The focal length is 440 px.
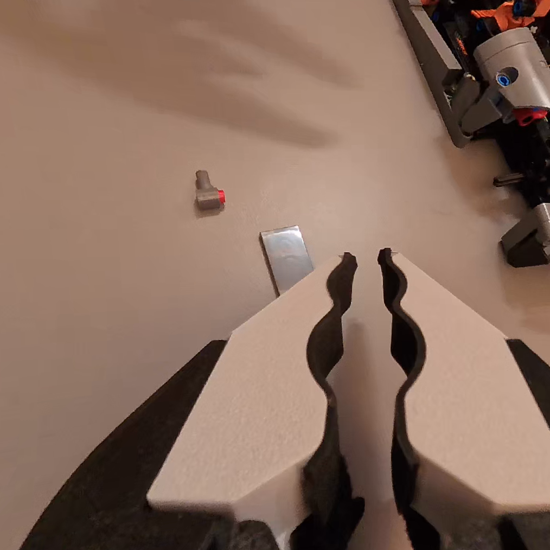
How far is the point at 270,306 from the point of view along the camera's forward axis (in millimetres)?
107

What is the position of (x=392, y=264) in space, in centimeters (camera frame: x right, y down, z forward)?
(3.4, -0.2, 11.9)

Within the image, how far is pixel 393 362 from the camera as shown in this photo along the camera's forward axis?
0.539 feet

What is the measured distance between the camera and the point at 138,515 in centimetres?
6.5

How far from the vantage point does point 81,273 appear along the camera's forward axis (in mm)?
172

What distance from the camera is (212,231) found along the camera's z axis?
0.18 m

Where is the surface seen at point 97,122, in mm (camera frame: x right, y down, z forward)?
(-65, -58, 195)

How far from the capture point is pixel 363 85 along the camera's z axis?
215mm

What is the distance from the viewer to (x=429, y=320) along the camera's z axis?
3.73 inches

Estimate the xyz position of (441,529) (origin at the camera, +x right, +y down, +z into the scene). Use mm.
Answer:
(28, 43, 67)

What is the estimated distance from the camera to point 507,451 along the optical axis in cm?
6.3

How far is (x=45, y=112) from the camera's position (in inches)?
7.68
